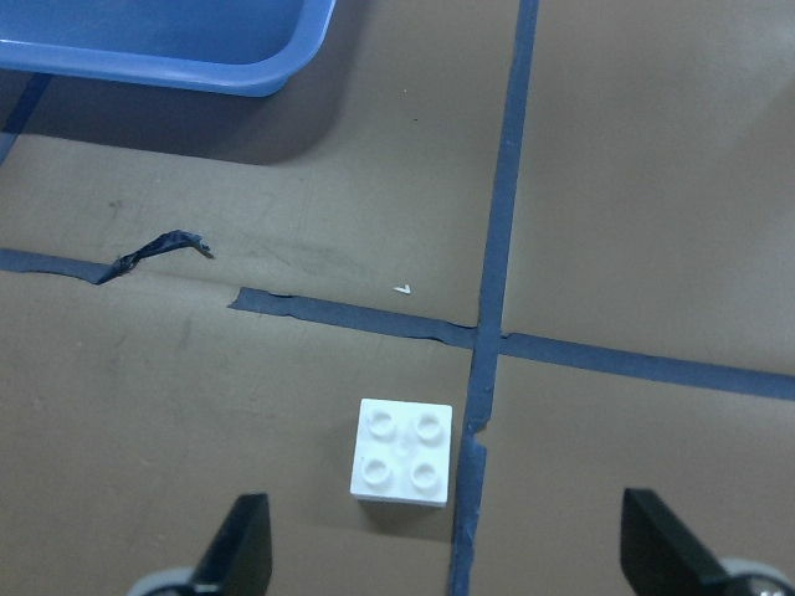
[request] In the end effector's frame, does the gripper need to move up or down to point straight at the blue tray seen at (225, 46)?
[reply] up
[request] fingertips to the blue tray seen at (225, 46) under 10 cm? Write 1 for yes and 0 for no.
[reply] 0
